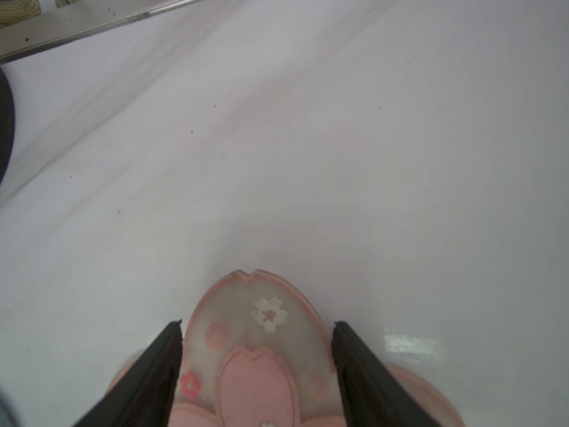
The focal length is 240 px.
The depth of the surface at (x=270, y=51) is 10.8 centimetres.
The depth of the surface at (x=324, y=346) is 10.3 centimetres.
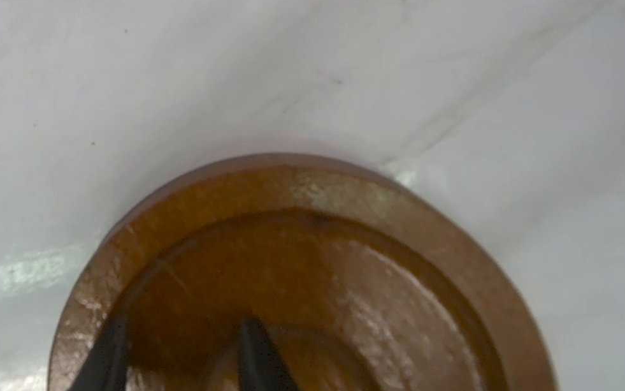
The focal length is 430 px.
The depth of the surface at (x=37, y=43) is 8.3 centimetres.
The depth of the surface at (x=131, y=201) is 9.7 centimetres.
